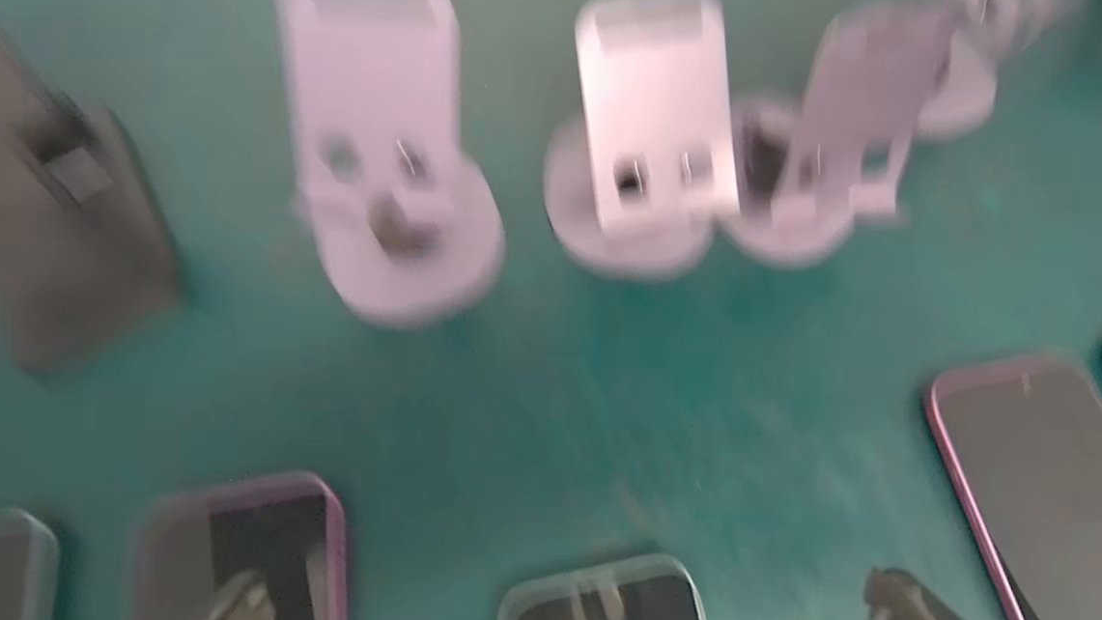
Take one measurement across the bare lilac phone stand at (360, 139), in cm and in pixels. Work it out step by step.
True size ≈ 6.4 cm
Opposite edges: (294, 155), (459, 117)
Apparent size = √((459 - 294)² + (155 - 117)²) = 169 px
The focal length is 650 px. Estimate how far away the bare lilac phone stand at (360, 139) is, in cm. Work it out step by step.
Distance from the camera = focal length · true size / apparent size = 650 · 6.4 / 169 = 24.6 cm
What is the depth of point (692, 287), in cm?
30.3
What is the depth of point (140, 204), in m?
0.304
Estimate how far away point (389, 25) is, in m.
0.221
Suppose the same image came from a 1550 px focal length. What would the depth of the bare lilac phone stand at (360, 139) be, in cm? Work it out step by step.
Distance from the camera = focal length · true size / apparent size = 1550 · 6.4 / 169 = 58.7 cm
